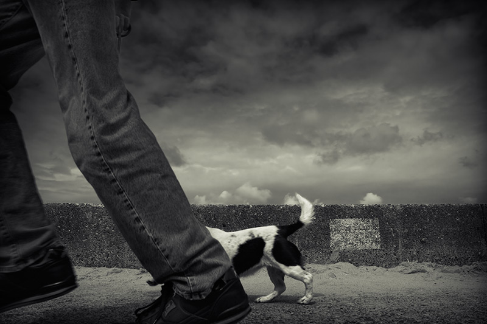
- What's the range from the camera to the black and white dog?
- 176 centimeters
